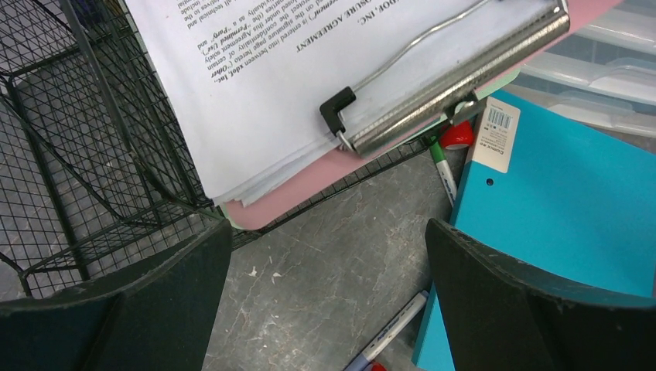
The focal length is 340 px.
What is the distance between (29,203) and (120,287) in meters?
0.401

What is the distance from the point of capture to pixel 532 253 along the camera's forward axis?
0.345m

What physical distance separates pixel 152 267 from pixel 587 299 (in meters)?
0.103

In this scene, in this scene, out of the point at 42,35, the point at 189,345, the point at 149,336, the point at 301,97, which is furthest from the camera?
the point at 42,35

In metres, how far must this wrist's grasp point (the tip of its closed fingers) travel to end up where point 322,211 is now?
0.223

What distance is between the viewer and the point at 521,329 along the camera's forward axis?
75 millimetres

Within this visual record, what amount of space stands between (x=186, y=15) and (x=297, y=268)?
0.261 metres

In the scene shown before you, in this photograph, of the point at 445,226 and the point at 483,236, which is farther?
the point at 483,236

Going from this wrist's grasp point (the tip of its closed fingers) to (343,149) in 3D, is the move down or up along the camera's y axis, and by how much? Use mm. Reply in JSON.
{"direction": "up", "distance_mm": 35}

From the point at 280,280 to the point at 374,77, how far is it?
0.903 ft

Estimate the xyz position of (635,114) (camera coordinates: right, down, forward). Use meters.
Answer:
(0.337, -0.081, 0.370)

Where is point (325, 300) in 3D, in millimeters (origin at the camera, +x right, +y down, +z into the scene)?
(-9, 121, 355)

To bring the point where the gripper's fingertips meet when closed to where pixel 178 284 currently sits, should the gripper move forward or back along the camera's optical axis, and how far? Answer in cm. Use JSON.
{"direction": "back", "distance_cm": 5.2}

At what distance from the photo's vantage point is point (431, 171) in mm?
385

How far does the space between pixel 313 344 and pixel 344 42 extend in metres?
0.302

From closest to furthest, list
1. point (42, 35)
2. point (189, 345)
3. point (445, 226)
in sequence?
point (189, 345)
point (445, 226)
point (42, 35)

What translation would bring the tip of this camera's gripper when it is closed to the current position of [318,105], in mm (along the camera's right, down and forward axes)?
(-5, -56, 3)

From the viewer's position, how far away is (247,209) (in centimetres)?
15.8

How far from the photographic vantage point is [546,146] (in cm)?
37.0

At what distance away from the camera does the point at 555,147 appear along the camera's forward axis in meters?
0.372

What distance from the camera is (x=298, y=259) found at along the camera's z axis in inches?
14.24

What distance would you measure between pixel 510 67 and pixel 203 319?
145mm

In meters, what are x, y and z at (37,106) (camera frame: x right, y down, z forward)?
(-0.339, -0.092, 0.379)

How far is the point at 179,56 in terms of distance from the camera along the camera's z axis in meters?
0.166

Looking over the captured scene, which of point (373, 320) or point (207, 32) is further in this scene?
point (373, 320)

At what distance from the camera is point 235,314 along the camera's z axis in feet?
1.145
